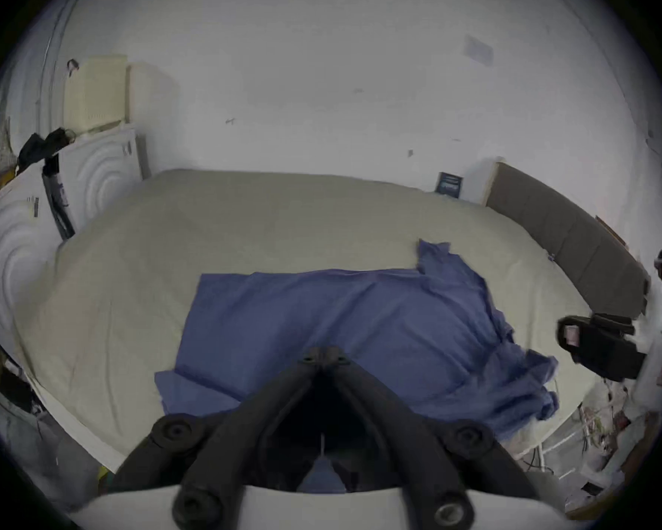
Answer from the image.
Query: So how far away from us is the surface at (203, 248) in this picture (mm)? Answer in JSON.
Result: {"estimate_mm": 416}
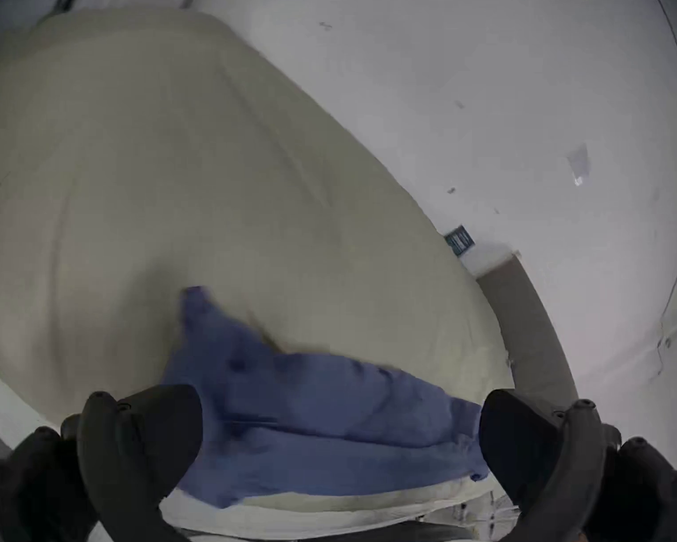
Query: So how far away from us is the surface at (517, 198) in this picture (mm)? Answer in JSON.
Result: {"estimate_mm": 1123}
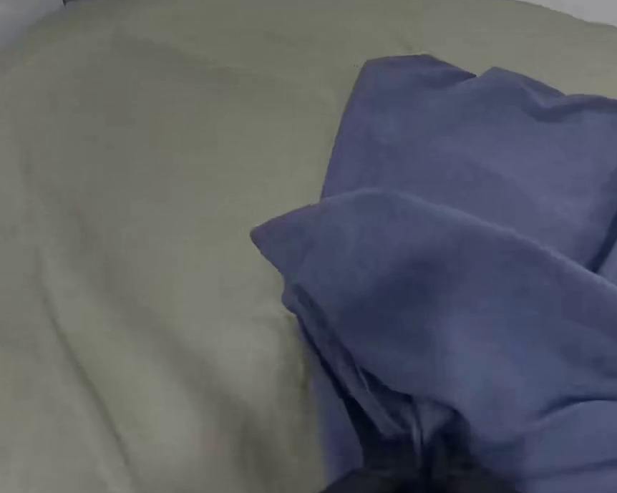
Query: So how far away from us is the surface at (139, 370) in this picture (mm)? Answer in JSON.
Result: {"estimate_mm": 148}
